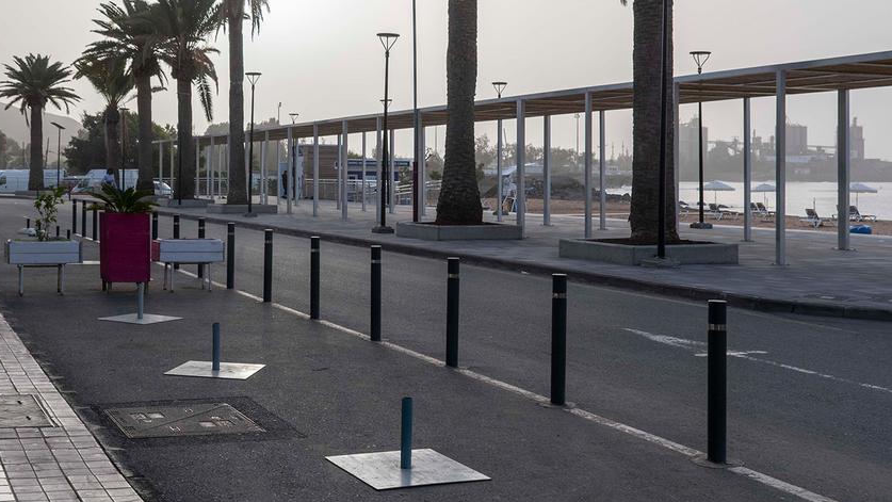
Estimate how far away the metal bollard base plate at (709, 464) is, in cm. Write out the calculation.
Opposite edges: (689, 457), (743, 466)
Real size ≈ 30.7 cm
Size in pixels = √((743 - 689)² + (466 - 457)²) = 55 px
Focal length ≈ 1290 px
Depth = focal length · real size / size in pixels = 1290 · 30.7 / 55 = 720.1 cm
